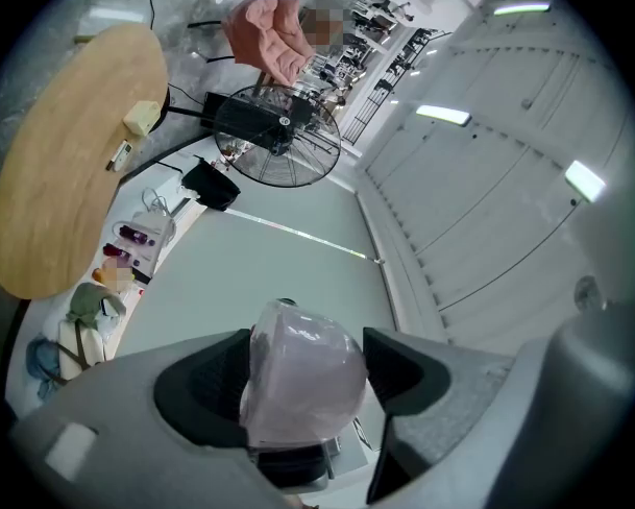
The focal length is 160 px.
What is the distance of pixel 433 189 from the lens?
5.944ft

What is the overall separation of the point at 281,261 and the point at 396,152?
3213 millimetres

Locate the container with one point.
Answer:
(300, 376)

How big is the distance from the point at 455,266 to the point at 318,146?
1.717 meters

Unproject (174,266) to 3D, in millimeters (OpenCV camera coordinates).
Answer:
(-908, 80, 793)

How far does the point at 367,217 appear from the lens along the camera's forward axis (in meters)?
2.515

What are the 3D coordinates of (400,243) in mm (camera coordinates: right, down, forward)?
(1134, -147, 2003)

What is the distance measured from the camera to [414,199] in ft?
6.876

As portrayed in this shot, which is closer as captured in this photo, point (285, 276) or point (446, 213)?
point (285, 276)

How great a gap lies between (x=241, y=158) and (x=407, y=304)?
1.912 m

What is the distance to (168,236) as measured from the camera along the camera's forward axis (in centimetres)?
77.1

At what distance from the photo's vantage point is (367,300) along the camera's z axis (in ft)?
4.721

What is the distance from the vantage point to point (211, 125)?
131.5 cm

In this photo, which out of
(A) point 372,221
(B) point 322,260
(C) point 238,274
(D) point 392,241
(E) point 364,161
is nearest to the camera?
(C) point 238,274

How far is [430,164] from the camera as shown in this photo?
191.1 centimetres

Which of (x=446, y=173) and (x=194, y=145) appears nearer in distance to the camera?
(x=194, y=145)

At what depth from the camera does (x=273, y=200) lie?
1.682 m

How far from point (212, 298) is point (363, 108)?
6786mm
